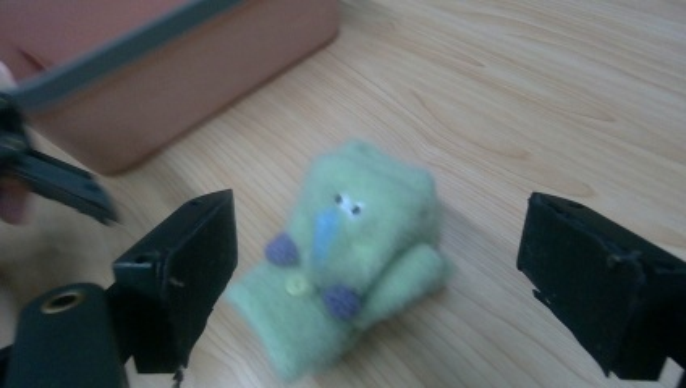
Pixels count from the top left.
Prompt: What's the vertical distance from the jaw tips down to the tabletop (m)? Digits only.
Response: 0.093

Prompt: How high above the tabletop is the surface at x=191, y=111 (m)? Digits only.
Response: 0.018

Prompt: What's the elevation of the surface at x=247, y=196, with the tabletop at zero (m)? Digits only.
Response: 0.000

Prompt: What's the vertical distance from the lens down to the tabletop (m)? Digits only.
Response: 0.190

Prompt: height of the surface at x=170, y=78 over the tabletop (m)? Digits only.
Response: 0.050

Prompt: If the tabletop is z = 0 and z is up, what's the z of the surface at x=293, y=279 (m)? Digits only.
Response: 0.033

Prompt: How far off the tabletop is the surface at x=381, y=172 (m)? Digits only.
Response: 0.049

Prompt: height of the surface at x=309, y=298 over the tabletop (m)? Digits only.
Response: 0.031

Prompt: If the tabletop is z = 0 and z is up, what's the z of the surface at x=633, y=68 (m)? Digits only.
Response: 0.000

